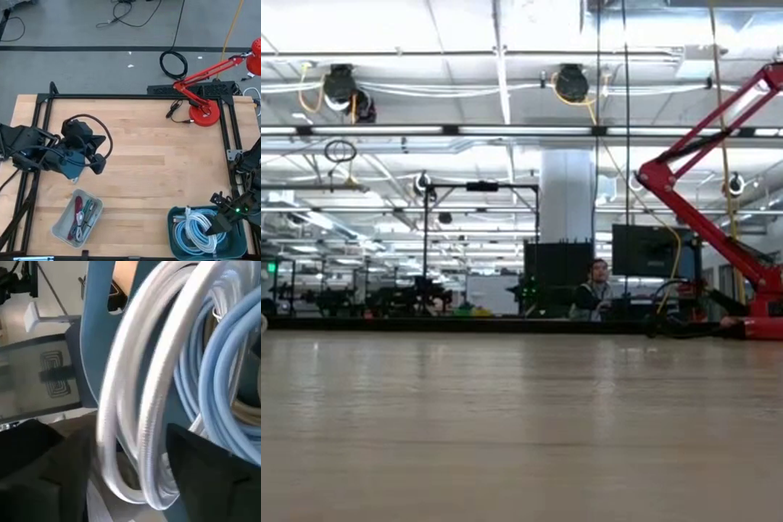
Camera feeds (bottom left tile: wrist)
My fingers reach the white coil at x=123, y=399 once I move 0.2cm to the left, 1.7cm up and 0.0cm forward.
